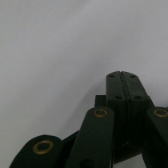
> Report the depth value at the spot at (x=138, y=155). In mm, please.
95 mm
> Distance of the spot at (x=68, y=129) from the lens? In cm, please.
11.2 cm
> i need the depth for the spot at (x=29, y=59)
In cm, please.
13.1 cm
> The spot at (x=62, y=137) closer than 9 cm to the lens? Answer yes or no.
no
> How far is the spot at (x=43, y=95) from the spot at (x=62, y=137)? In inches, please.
1.2 in
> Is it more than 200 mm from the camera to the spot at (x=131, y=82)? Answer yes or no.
no
